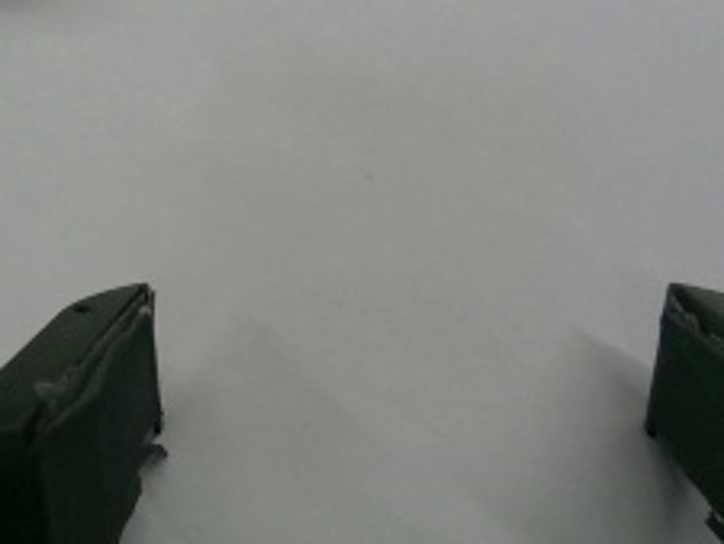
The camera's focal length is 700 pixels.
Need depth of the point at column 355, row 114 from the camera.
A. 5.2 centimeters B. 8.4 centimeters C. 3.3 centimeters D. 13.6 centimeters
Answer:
D. 13.6 centimeters
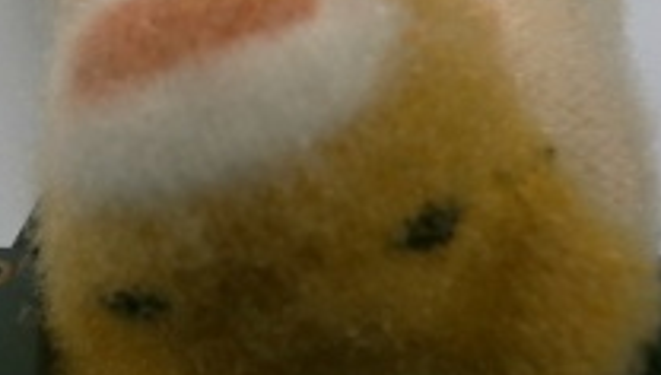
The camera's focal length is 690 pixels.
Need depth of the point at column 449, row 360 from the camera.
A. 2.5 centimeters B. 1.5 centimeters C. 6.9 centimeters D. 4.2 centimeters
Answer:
C. 6.9 centimeters
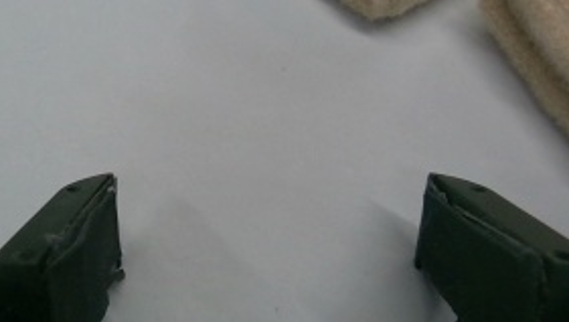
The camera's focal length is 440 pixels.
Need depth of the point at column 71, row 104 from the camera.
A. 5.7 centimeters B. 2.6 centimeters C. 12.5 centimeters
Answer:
C. 12.5 centimeters
